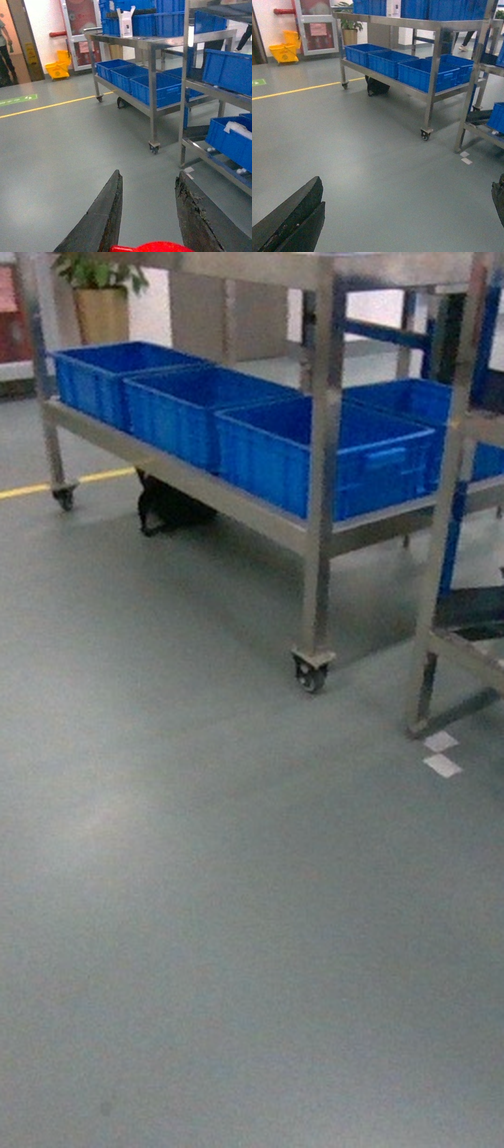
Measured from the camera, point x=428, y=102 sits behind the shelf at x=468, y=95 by 0.7ft.
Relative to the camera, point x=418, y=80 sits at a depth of 5.5ft.
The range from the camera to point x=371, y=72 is 7.1ft.
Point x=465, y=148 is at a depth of 5.4ft.
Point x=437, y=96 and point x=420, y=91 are 0.5ft apart.
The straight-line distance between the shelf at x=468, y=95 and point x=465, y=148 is 1.6ft.
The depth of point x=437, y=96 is 5.2ft.
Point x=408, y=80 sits 5.8ft from the camera.
